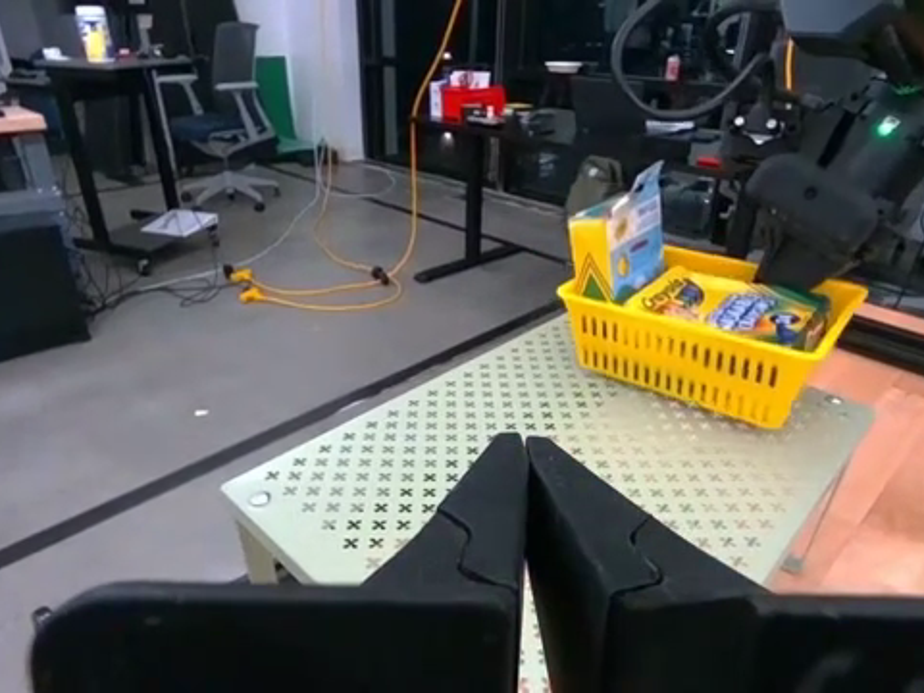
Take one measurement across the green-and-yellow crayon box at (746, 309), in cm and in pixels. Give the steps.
Actual size ≈ 9.9 cm
Endpoints: (645, 289), (824, 325)
Apparent size = √((824 - 645)² + (325 - 289)²) = 183 px
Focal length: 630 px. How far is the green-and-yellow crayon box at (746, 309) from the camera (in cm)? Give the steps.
Distance = focal length × actual size / apparent size = 630 × 9.9 / 183 = 34.1 cm
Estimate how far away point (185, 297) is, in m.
2.124
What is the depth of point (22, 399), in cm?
159.7
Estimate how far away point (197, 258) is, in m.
2.411
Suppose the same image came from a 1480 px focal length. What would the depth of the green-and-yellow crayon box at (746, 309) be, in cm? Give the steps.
Distance = focal length × actual size / apparent size = 1480 × 9.9 / 183 = 80.1 cm
